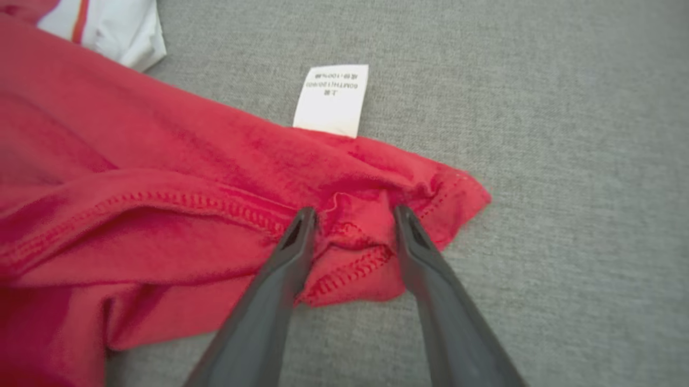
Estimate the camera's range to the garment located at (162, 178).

9.9 cm

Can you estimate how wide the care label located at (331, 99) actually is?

2.7 cm

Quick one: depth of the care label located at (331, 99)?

10.9 cm

